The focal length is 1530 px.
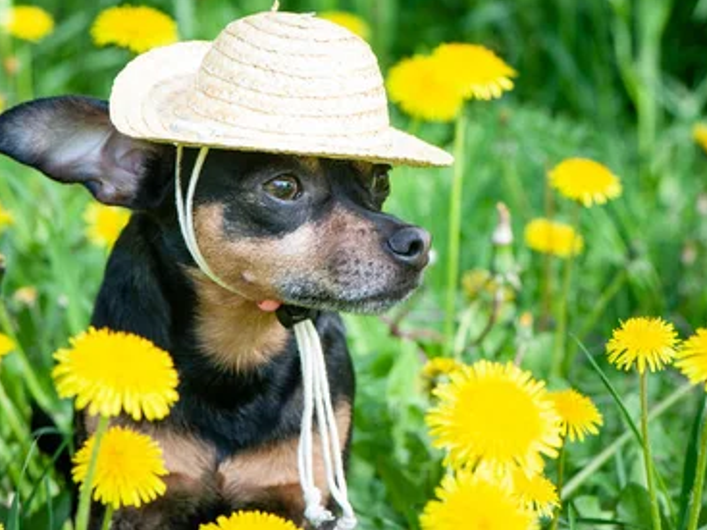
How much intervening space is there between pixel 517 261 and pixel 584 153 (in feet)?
2.54

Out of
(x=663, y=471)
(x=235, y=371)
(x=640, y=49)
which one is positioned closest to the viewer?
(x=235, y=371)

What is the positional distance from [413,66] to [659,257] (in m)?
1.20

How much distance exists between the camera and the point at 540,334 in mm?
3324

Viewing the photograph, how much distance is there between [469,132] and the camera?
171 inches

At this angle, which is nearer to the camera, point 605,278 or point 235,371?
point 235,371

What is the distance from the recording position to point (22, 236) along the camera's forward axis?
3715 millimetres

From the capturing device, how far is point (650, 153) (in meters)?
4.51

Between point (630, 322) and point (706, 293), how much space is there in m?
1.73

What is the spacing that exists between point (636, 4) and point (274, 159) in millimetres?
2919

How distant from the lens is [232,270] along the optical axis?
7.38 ft

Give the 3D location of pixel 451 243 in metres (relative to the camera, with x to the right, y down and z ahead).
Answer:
(0.20, -0.04, 3.08)

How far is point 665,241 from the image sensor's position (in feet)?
13.0

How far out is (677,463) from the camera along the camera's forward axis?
9.54 ft

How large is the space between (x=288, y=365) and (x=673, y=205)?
6.61 feet

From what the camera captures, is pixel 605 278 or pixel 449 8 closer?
pixel 605 278

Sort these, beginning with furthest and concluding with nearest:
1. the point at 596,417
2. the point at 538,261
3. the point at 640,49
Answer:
the point at 640,49
the point at 538,261
the point at 596,417

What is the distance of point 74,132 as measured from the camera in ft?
7.66

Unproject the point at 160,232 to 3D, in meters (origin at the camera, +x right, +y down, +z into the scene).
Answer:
(-0.30, -0.05, 2.39)

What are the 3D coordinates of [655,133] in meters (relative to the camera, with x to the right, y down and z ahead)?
(0.95, -0.41, 4.78)

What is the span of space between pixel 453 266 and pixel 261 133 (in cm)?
110

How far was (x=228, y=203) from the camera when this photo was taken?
7.35 ft

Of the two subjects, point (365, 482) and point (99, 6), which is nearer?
point (365, 482)
